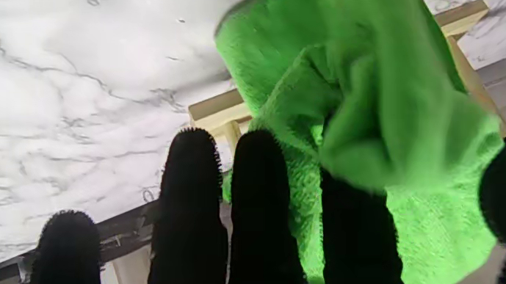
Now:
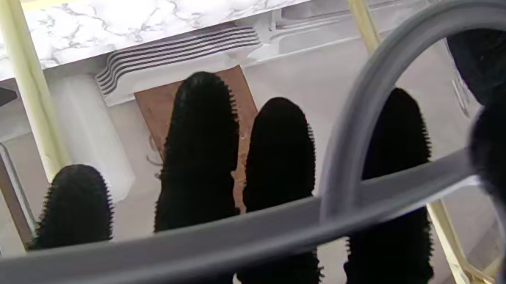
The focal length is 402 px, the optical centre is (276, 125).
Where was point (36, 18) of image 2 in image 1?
hidden
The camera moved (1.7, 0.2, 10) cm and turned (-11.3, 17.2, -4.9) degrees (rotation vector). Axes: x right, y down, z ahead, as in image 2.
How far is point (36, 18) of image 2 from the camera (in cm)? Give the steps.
Match in image 1: hidden, so can't triangulate
Depth ≈ 33.2 cm
